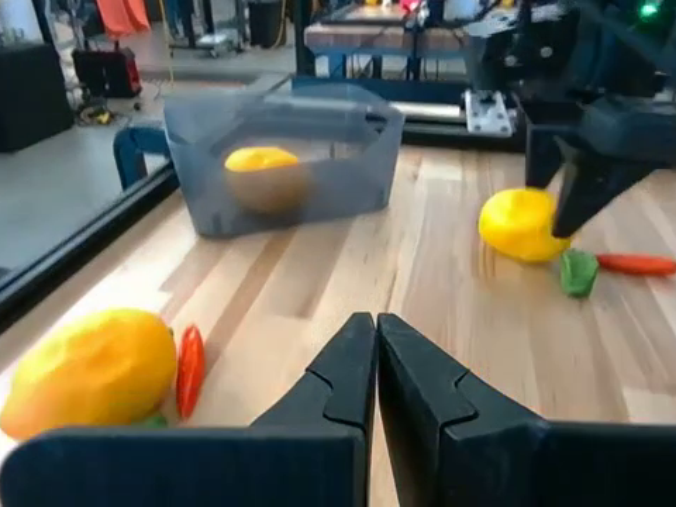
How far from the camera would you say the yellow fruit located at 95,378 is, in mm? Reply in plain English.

The yellow fruit located at 95,378 sits 200 mm from the camera.

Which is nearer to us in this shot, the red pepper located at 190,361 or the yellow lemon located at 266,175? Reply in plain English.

Comparing the red pepper located at 190,361 with the yellow lemon located at 266,175, the nearer to the camera is the red pepper.

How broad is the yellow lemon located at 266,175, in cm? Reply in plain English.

From the image, the width of the yellow lemon located at 266,175 is estimated at 6.6 cm.

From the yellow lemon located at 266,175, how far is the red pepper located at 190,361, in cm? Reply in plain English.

The estimated distance from the red pepper located at 190,361 to the yellow lemon located at 266,175 is 17.0 cm.

